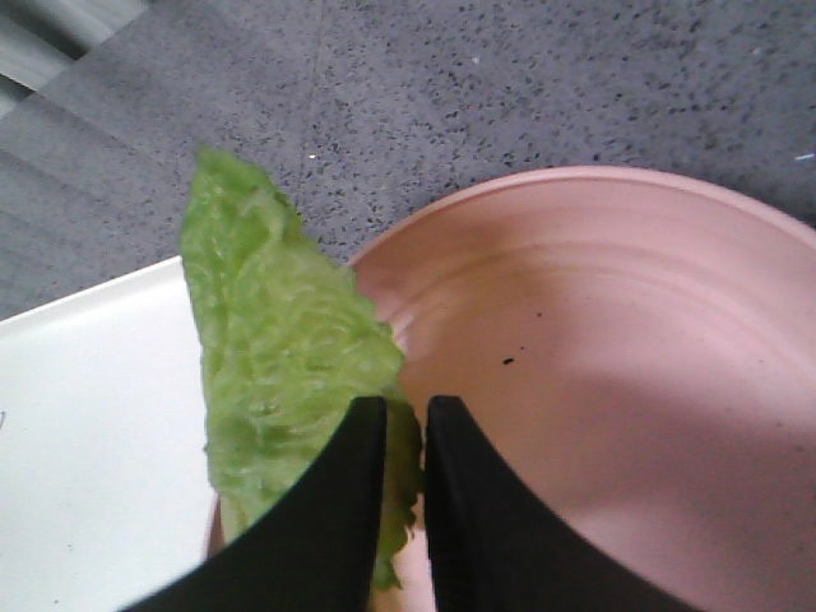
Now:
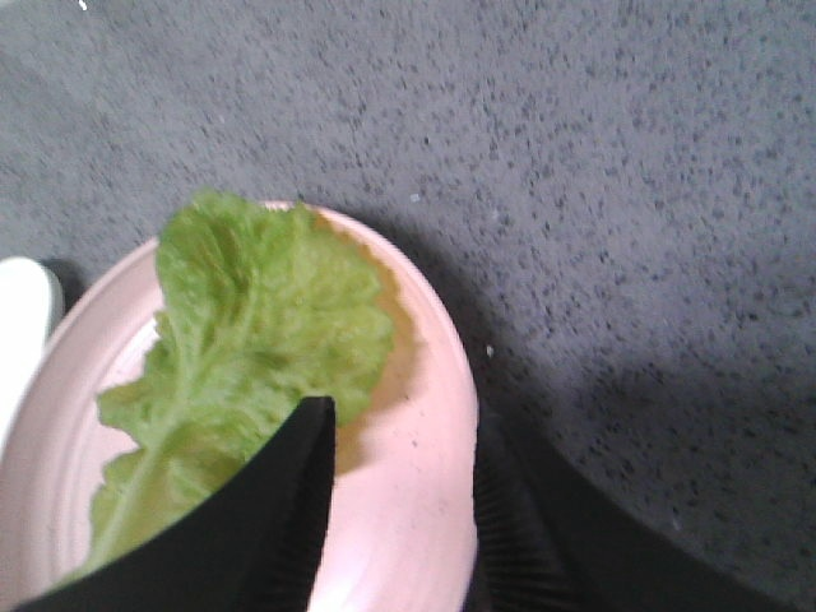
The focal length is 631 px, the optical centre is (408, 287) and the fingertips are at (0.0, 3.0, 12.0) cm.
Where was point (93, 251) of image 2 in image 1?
[318, 230]
